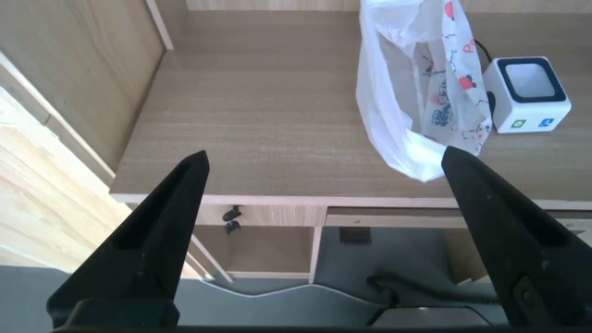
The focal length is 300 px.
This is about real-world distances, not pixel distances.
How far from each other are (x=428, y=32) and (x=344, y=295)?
2.696 feet

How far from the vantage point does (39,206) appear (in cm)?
54.8

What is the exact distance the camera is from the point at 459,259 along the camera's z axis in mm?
1002

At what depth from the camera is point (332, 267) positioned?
1.064m

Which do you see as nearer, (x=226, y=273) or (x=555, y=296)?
(x=555, y=296)

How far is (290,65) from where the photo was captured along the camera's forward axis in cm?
57.0

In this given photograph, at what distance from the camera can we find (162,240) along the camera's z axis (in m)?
0.087

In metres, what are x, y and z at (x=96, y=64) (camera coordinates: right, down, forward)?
(-0.274, -0.149, 0.412)

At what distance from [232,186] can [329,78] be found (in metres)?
0.274

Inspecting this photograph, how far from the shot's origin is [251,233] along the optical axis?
39.60 inches

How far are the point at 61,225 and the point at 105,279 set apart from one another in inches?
28.32

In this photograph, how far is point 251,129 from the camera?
0.483m

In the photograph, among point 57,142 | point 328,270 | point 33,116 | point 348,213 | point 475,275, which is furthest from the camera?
point 328,270

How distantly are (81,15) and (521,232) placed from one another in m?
0.496

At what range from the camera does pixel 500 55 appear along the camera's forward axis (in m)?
0.592

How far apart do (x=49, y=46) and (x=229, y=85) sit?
0.841ft

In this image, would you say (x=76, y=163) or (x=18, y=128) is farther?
(x=76, y=163)

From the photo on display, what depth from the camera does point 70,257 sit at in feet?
2.846

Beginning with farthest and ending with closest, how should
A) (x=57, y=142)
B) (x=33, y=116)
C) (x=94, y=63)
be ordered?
(x=94, y=63)
(x=57, y=142)
(x=33, y=116)

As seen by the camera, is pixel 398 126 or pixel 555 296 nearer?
pixel 555 296

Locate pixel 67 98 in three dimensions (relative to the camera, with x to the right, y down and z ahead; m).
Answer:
(-0.279, -0.090, 0.366)

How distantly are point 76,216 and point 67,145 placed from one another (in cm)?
26.6

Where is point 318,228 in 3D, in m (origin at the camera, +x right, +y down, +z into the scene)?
(0.046, 0.114, 0.612)
